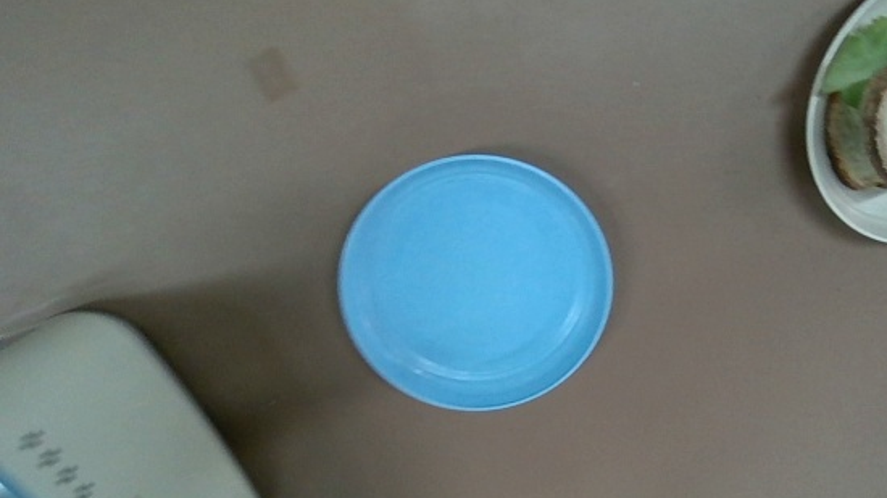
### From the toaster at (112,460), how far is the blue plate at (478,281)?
Roughly 263 millimetres

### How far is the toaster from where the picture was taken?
Roughly 378 millimetres

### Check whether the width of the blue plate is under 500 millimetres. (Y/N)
Y

